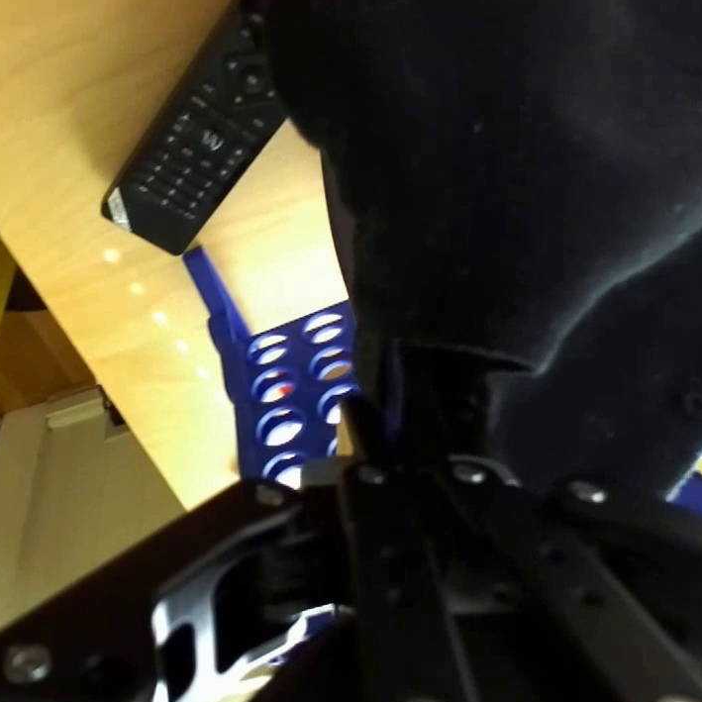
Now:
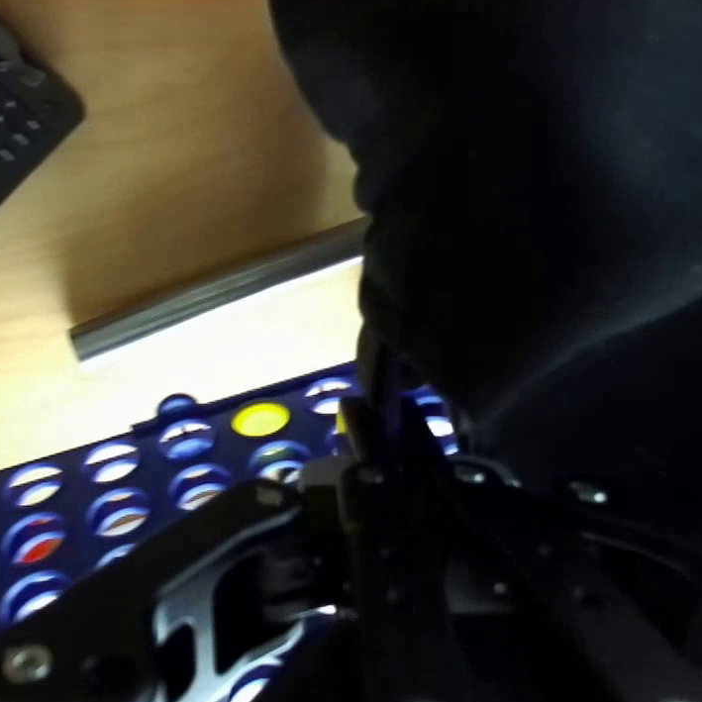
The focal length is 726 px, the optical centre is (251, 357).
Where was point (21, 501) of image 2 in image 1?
[315, 340]
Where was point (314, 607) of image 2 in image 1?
moved
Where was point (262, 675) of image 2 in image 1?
moved
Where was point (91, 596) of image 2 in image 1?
on the gripper
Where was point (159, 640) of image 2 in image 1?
on the gripper
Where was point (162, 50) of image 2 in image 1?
out of view
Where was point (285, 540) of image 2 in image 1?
on the gripper
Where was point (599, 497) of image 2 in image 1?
on the gripper
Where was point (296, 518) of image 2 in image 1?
on the gripper
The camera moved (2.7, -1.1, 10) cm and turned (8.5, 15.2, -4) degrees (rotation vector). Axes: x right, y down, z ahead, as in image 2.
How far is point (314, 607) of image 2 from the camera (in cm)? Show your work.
In image 1: it moved, so can't triangulate
Estimated depth ≈ 12.6 cm
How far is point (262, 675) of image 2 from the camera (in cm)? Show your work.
In image 1: it moved, so can't triangulate
Estimated depth ≈ 11.6 cm
